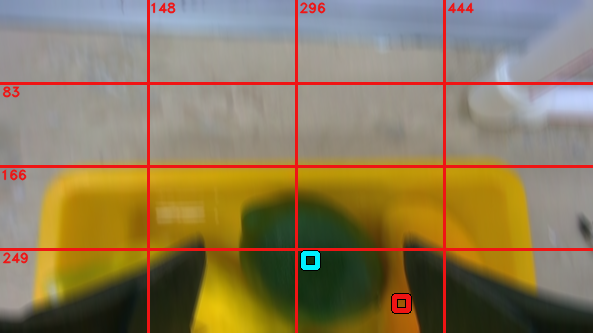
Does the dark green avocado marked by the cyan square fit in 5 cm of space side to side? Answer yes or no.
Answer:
No
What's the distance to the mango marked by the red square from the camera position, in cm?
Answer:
18.3
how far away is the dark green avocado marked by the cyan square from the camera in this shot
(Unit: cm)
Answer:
16.8
